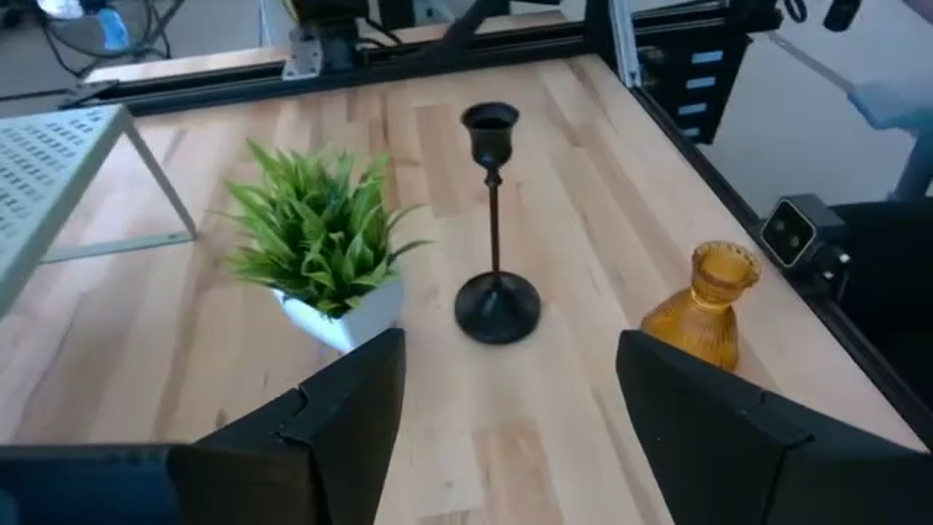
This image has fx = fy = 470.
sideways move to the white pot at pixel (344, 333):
Left: 0.094 m
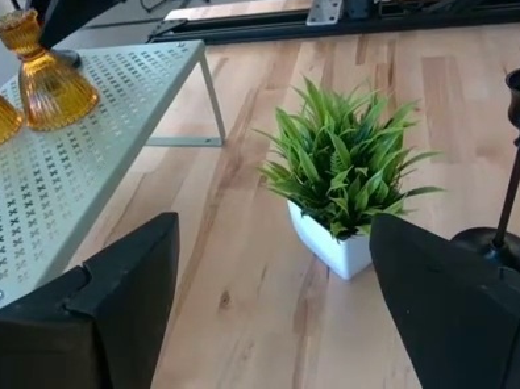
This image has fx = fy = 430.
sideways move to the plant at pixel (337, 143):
Right: 0.053 m
